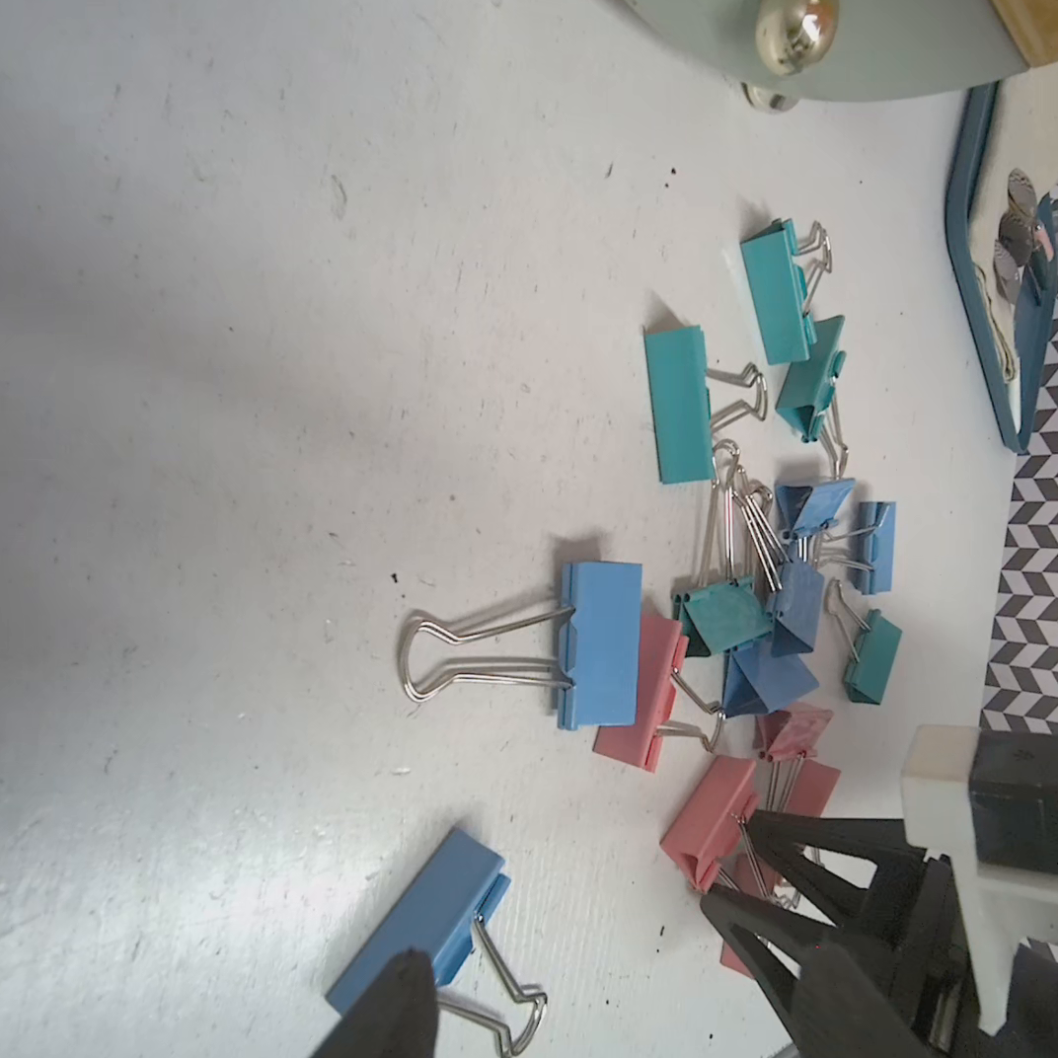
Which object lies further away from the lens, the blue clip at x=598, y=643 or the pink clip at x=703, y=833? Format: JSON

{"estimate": "pink clip"}

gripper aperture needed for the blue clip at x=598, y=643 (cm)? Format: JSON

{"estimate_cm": 2.8}

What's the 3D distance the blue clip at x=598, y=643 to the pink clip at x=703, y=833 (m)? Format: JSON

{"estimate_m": 0.111}

